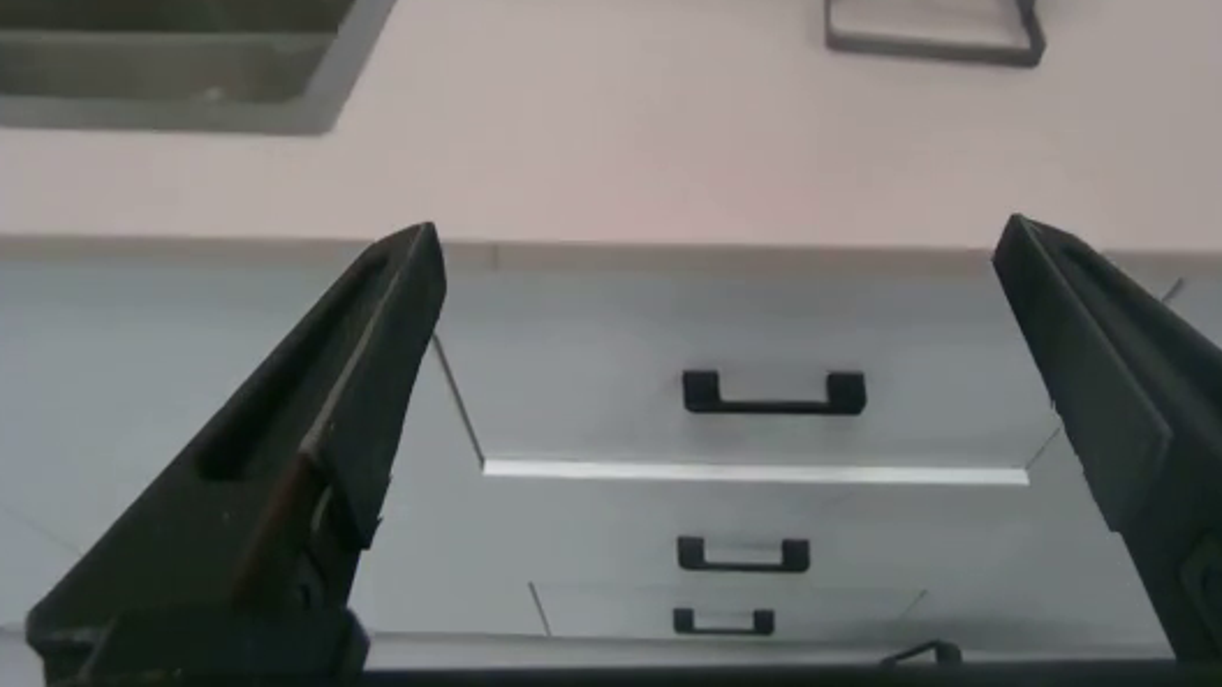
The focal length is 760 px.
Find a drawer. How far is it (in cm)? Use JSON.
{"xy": [653, 614], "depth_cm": 77.9}
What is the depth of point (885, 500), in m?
0.54
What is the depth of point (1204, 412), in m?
0.09
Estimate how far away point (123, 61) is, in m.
0.70
